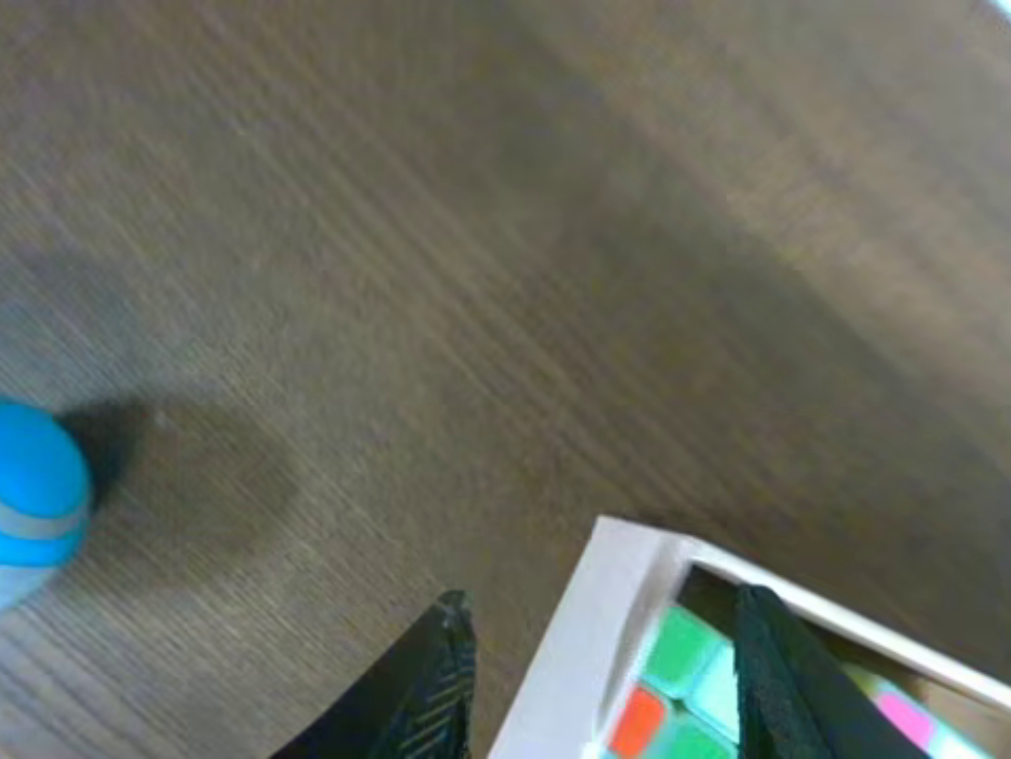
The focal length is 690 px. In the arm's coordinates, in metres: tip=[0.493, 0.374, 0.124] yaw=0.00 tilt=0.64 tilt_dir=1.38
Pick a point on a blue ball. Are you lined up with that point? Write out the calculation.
Blue ball: pixel (5, 481)
Spot straight below the gripper: (531, 566)
Offset right in the picture ≈ -0.127 m
Offset up in the picture ≈ 0.022 m
Picture right, in the arm's axes = (cos(yaw), sin(yaw)) = (cos(0.00), sin(0.00)) = (1.000, 0.000)
Picture up, in the arm's axes = (-sin(yaw), cos(yaw)) = (0.000, 1.000)
Move = offset right * picture right + offset up * picture up = -0.127 * (1.000, 0.000) + 0.022 * (0.000, 1.000) = (-0.127, 0.022) m
New position = tip + move = (0.493, 0.374) + (-0.127, 0.022) = (0.366, 0.396) m
Length of the move = sqrt((-0.127)^2 + 0.022^2) = 0.129 m
Lined up (within 0.02 m)? 0.129 >= 0.02, so no
